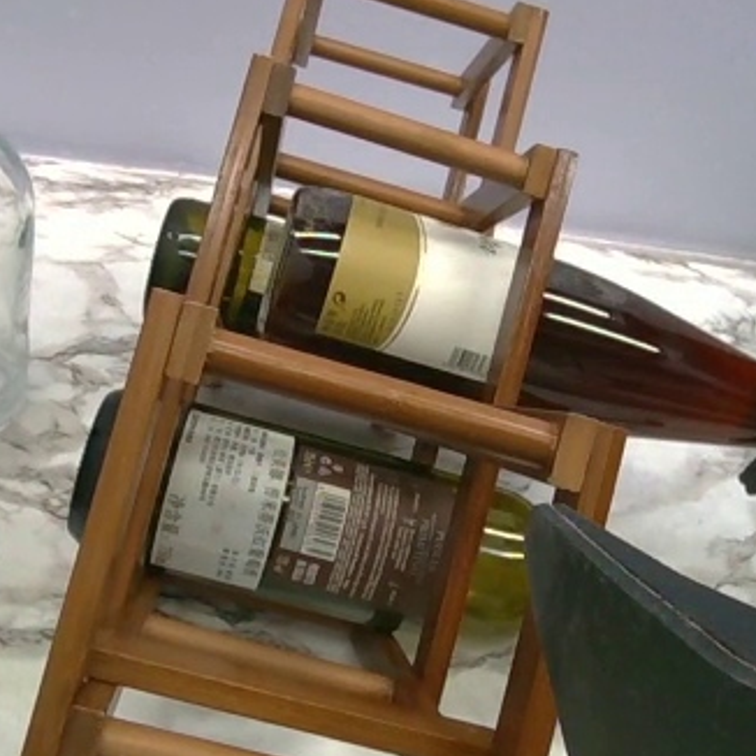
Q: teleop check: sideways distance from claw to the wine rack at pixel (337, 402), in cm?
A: 1.7 to the right
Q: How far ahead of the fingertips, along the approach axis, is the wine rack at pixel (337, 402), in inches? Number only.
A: 2.9
